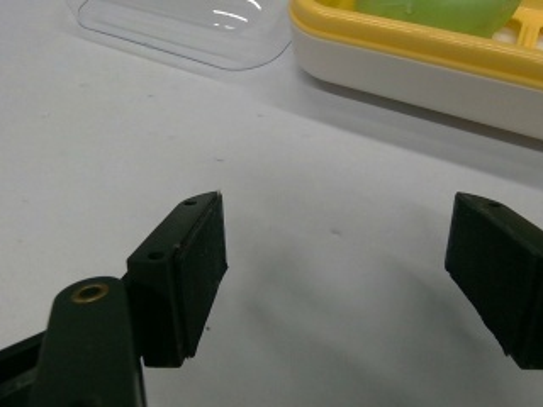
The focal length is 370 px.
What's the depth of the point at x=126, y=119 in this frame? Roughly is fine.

17 cm

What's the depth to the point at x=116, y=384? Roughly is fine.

5 cm

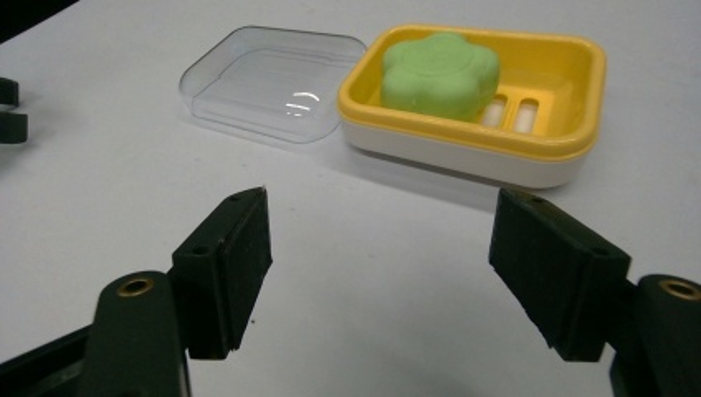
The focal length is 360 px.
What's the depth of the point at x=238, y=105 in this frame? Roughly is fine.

27 cm

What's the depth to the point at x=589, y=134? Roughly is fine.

15 cm

